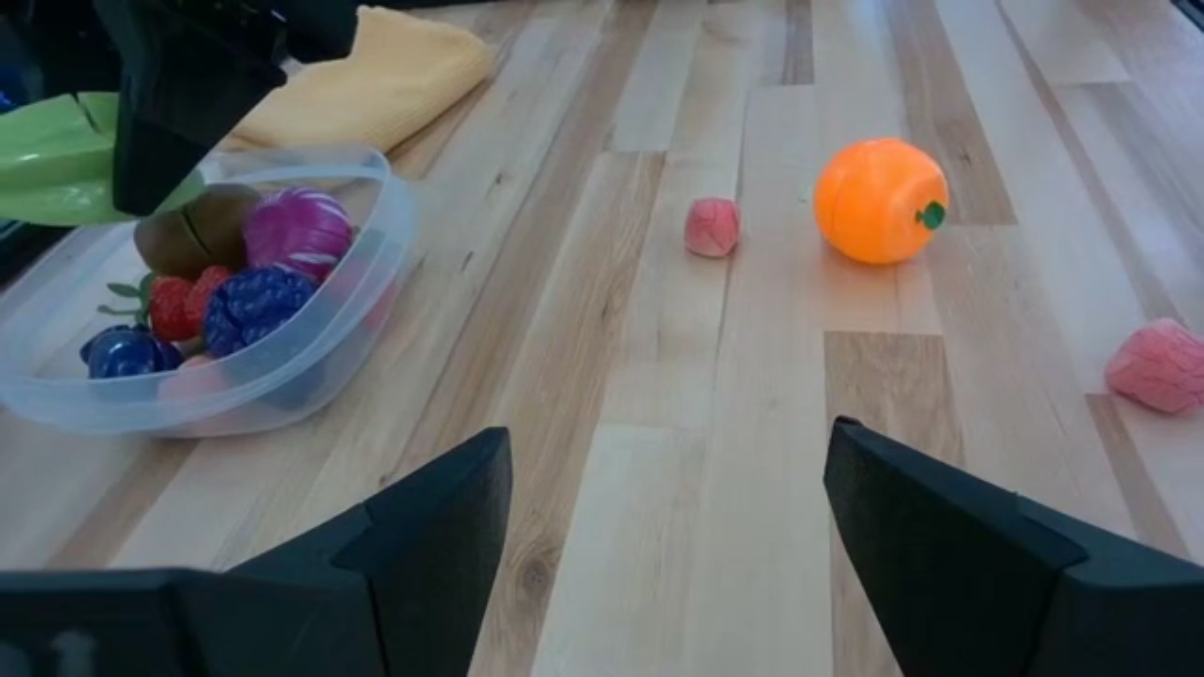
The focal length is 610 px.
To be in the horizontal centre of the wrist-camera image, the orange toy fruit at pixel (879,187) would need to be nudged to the left.
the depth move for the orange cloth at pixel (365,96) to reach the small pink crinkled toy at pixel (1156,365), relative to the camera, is closer
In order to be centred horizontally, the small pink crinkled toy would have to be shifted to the left.
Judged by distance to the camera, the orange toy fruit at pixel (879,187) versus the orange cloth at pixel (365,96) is closer.
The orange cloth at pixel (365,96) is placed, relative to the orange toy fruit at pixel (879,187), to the left in this shot.
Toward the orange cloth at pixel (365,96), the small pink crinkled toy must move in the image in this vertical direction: up.
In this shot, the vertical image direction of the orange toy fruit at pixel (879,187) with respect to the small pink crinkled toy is up.
